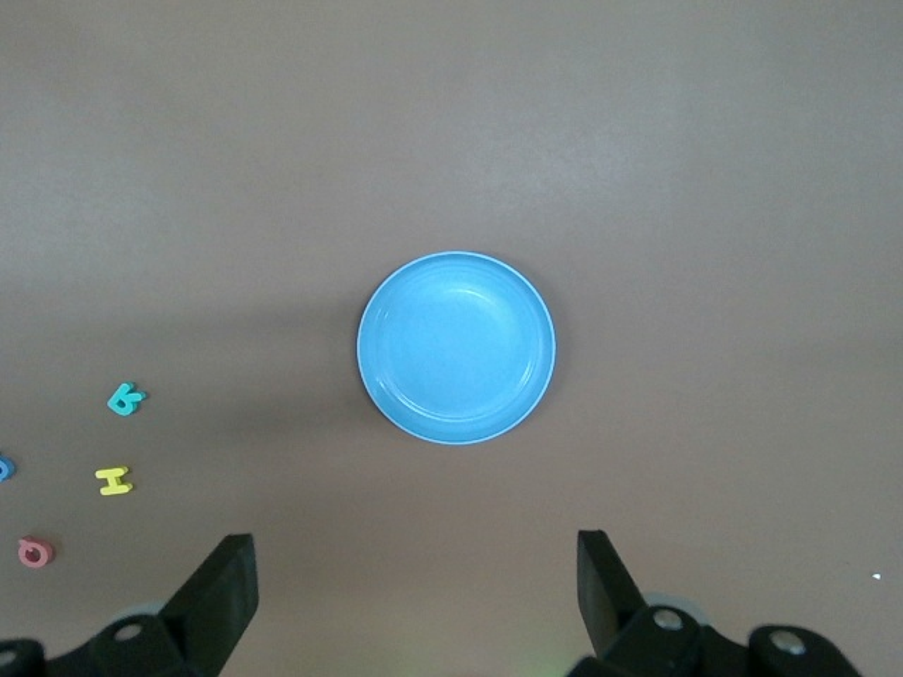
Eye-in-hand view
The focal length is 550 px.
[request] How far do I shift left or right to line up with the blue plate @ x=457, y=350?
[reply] 1.8 cm to the right
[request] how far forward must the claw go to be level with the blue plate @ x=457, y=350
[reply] roughly 40.1 cm
